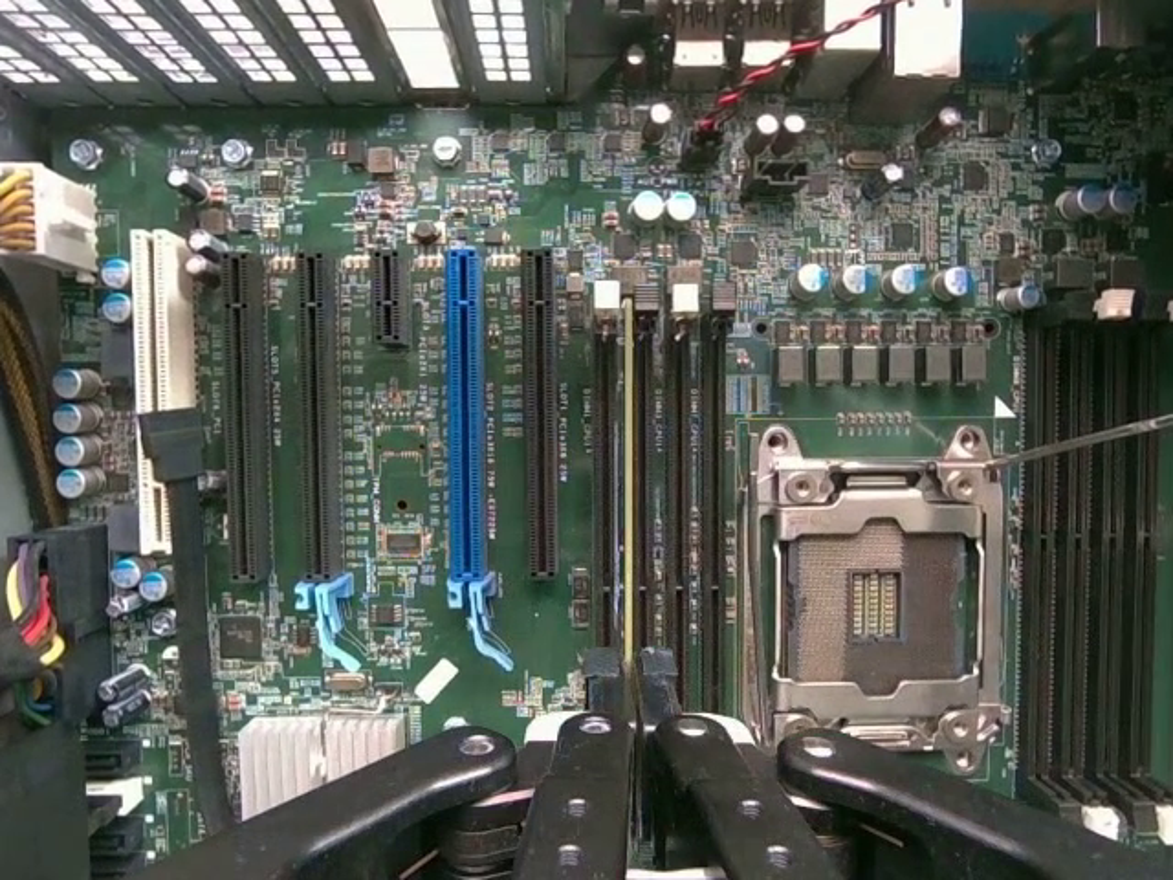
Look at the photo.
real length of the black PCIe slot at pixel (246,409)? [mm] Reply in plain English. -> I'd put the black PCIe slot at pixel (246,409) at 90 mm.
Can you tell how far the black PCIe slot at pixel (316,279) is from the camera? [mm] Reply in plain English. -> Roughly 196 mm.
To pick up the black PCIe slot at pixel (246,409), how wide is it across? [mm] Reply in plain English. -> That'd be about 12 mm.
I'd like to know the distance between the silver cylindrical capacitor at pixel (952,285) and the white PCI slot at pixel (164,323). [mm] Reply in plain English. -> The distance is about 215 mm.
